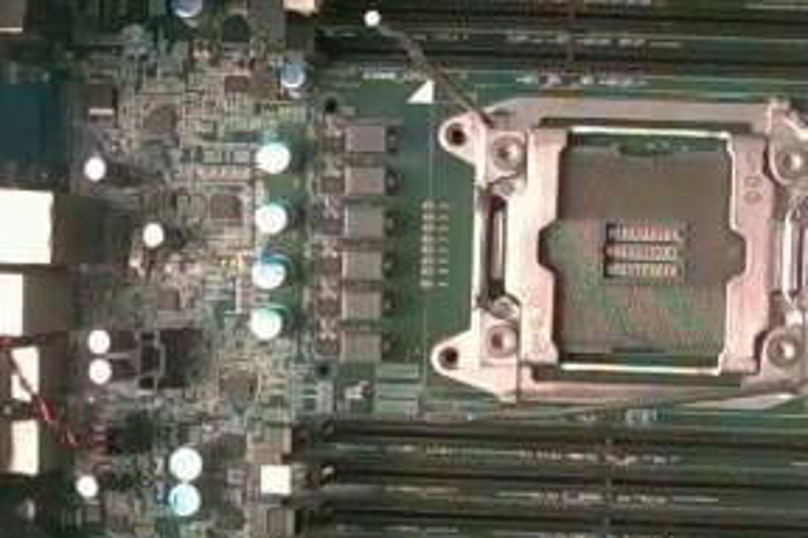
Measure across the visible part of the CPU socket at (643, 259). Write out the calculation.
Actual size: about 7.6 cm
Edges: (641, 401), (646, 101)
Apparent size = sqrt((646 - 641)^2 + (401 - 101)^2) = 300 px
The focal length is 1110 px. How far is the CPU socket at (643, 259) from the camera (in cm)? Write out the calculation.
Distance from the camera = focal length * actual size / apparent size = 1110 * 7.6 / 300 = 28.1 cm
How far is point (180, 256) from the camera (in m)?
0.28
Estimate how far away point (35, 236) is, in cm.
25.5
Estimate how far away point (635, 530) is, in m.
0.28
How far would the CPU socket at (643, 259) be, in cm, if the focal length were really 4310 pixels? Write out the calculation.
Distance from the camera = focal length * actual size / apparent size = 4310 * 7.6 / 300 = 109.2 cm
